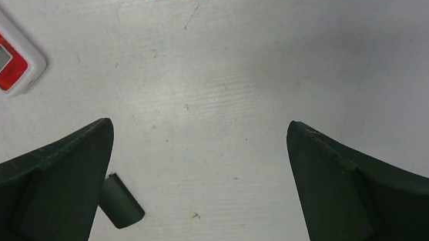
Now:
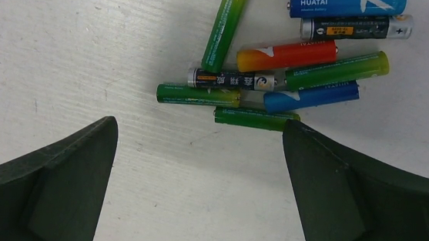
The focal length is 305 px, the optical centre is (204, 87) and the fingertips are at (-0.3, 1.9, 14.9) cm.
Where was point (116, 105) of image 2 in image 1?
[127, 23]
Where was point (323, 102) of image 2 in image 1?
out of view
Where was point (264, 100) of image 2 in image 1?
out of view
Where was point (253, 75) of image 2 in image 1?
out of view
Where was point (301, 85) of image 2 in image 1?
out of view
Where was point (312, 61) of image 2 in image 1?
out of view
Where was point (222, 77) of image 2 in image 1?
out of view
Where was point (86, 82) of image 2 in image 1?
[103, 16]
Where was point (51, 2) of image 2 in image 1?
out of view
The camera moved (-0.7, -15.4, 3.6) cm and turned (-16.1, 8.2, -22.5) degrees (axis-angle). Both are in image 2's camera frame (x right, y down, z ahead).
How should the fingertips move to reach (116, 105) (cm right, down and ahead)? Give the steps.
In image 1: (127, 23)
Lens distortion: small
Corrected for the turn = (127, 23) rotated by (16.1, -8.2, 22.5) degrees = (121, -118)
Disparity in y = -118 - 105 = -223 px
Pixels from centre = -118 - 87 = -205 px
Depth = (focal length * move down - pixels from centre * move ahead) / disparity = (305 * (-15.4) - (-205) * 3.6) / (-223) = (-4697 - (-738)) / (-223) = -3959 / (-223) = 17.8 cm
Right of the camera = (x - centre x) * depth / focal length = (116 - 204) * 17.8 / 305 = -5.1 cm
Down from the camera = (y - centre y) * depth / focal length = (105 - 87) * 17.8 / 305 = 1.1 cm
From the fingertips = (right, down, depth) - fingertips = (-5.1, 1.1, 17.8) - (-0.3, 1.9, 14.9) = (-4.8, -0.8, 2.9) cm
Between the fingers? no
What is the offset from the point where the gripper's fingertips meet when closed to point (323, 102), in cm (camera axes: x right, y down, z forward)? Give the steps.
In image 1: out of view, so can't triangulate
Estimated depth: about 14.1 cm
Right of the camera = (x - centre x) * depth / focal length = (323 - 204) * 14.1 / 305 = 5.5 cm
Down from the camera = (y - centre y) * depth / focal length = (102 - 87) * 14.1 / 305 = 0.7 cm
From the fingertips = (right, down, depth) - fingertips = (5.5, 0.7, 14.1) - (-0.3, 1.9, 14.9) = (5.8, -1.2, -0.8) cm
Between the fingers? no
